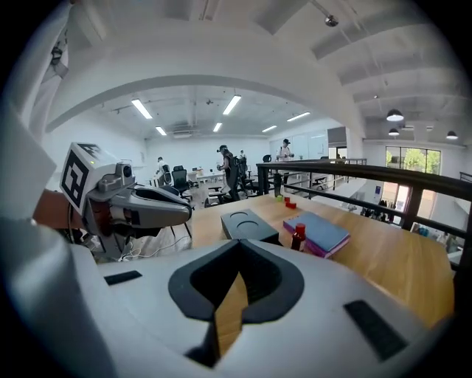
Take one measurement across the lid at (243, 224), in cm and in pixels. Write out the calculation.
Physical size ~ 20.4 cm
Edges: (221, 222), (273, 227)
Apparent size = sqrt((273 - 221)**2 + (227 - 222)**2) = 52 px
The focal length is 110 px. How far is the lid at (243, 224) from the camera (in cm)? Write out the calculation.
Depth = focal length * physical size / apparent size = 110 * 20.4 / 52 = 43.2 cm
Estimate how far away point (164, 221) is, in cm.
12.1
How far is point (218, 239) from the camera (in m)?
0.44
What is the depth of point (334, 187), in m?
2.63
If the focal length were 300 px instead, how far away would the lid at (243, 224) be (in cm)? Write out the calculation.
Depth = focal length * physical size / apparent size = 300 * 20.4 / 52 = 117.7 cm
